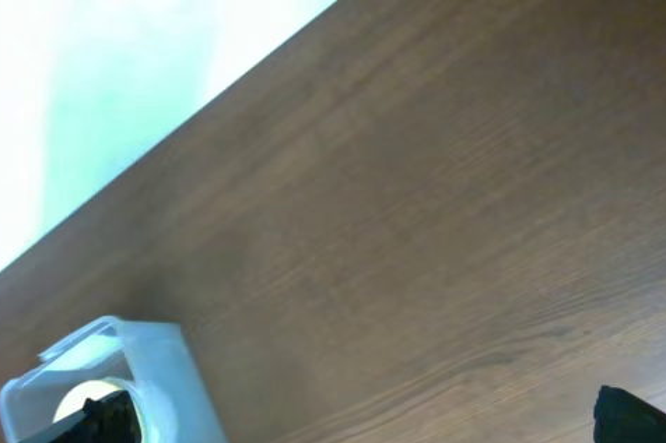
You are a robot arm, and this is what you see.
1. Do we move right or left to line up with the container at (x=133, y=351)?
Left
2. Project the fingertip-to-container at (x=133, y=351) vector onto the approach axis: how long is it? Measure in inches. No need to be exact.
11in
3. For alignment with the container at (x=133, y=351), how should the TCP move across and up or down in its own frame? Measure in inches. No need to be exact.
Left 9in, down 8in
